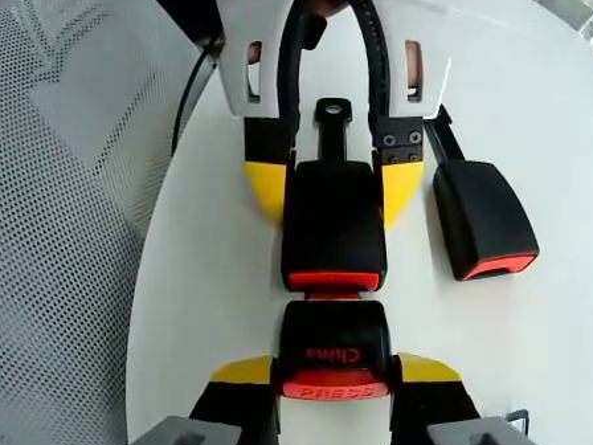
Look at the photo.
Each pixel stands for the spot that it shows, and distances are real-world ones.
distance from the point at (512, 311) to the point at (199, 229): 19 centimetres
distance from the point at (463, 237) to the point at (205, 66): 29 centimetres
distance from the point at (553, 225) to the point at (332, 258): 17 centimetres
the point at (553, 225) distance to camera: 14 centimetres
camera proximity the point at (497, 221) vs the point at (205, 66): the point at (497, 221)
